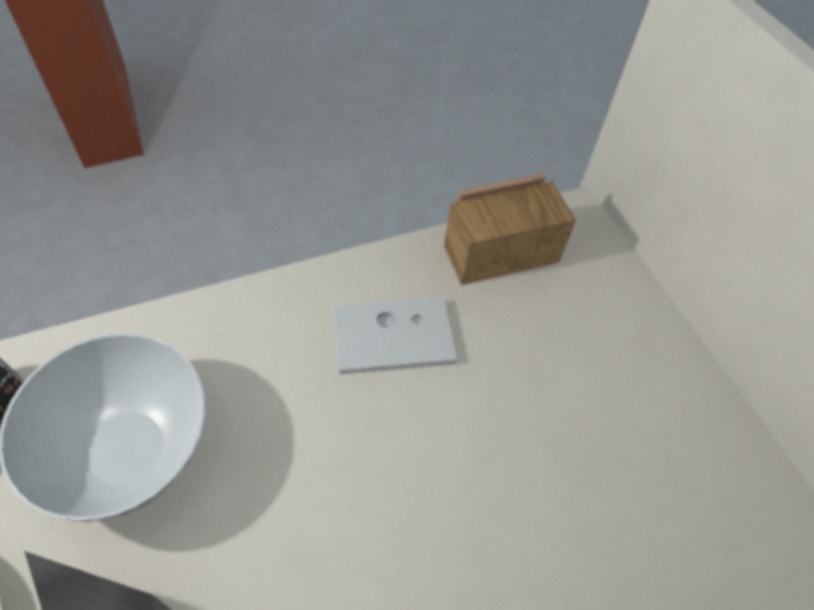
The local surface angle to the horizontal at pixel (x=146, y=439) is 0 deg.
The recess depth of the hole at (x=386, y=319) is 0.9 cm.
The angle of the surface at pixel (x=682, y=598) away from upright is 90 deg.
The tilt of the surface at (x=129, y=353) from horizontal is 68 deg.
